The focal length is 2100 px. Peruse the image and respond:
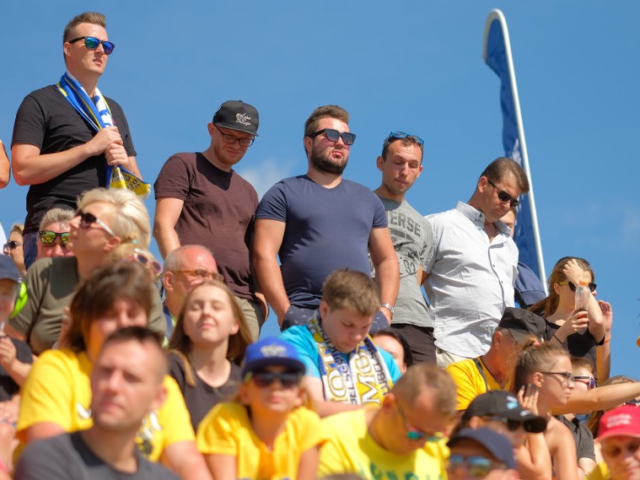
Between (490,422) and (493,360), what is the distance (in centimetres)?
333

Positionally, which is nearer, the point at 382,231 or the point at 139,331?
the point at 139,331

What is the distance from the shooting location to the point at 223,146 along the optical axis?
46.6 ft

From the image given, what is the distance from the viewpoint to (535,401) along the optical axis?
486 inches

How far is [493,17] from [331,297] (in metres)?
22.6

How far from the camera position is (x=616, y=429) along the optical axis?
35.0 feet

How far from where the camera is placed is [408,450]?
31.3ft

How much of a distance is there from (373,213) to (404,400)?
5273 millimetres

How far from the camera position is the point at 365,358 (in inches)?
457

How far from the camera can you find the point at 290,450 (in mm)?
9110

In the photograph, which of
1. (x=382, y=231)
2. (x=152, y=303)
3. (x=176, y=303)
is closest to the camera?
(x=152, y=303)

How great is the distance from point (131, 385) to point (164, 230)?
20.5 ft

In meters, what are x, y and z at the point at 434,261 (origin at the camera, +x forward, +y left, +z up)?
(16.17, -0.88, -0.16)

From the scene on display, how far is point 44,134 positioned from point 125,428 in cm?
647

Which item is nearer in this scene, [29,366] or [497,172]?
[29,366]

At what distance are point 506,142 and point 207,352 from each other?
20328mm

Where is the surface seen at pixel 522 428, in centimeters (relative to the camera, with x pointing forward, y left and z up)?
(1046, -101, -94)

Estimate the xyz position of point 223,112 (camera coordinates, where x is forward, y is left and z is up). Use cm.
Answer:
(1417, 66, 86)

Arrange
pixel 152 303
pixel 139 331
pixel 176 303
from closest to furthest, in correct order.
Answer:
pixel 139 331 < pixel 152 303 < pixel 176 303

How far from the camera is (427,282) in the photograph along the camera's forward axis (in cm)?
1629

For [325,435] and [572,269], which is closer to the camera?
[325,435]

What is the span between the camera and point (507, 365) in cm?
1337

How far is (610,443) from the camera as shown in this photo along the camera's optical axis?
35.5ft
